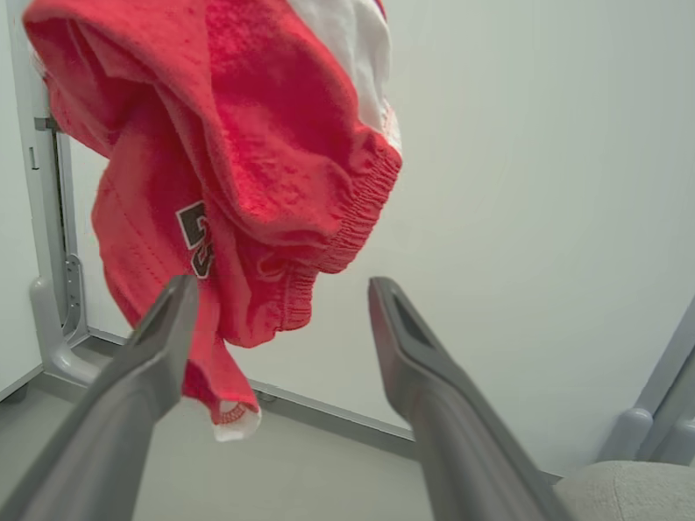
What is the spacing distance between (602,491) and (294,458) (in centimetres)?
48.6

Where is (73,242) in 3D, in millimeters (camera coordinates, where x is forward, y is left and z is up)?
(758, 535, 35)

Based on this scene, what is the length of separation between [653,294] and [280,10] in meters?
0.666

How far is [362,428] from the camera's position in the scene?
862mm

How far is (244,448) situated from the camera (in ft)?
2.452

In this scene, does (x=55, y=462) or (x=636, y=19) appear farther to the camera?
(x=636, y=19)

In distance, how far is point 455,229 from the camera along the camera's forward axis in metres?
0.643

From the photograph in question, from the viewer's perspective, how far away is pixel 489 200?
2.039 feet

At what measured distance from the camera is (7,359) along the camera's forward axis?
2.035 ft

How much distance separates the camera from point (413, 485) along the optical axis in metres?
0.761

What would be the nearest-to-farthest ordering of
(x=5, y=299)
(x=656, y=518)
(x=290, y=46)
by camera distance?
(x=290, y=46) < (x=656, y=518) < (x=5, y=299)

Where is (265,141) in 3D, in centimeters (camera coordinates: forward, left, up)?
(13.6, 2.6, 3.9)

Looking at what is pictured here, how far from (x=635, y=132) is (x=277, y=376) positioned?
2.092ft

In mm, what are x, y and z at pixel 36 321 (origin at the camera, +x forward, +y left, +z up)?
(663, 540, -109)

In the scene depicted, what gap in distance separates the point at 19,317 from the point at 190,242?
0.692m

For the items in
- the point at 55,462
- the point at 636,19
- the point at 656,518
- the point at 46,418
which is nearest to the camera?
the point at 55,462

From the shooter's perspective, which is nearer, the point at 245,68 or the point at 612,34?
the point at 245,68

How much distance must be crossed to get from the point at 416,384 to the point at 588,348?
0.679m

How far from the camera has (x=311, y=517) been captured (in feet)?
2.174

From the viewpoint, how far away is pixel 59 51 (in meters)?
0.116

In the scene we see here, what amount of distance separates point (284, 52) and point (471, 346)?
637 mm

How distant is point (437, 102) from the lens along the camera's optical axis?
0.586 metres

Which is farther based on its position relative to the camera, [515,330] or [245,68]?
[515,330]
